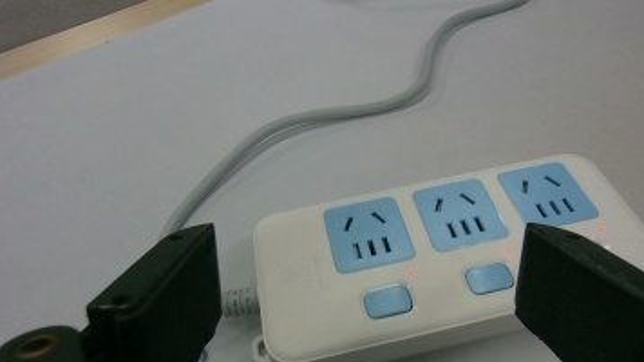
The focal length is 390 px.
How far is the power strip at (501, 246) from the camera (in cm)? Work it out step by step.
Physical span ≈ 16.4 cm
Endpoints: (260, 305), (633, 215)
Span in pixels = √((633 − 260)² + (305 − 215)²) = 384 px
Distance from the camera = focal length × physical span ÷ span in pixels = 390 × 16.4 ÷ 384 = 16.7 cm
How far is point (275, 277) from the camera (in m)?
0.163
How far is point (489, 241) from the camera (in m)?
0.166
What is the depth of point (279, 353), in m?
0.145
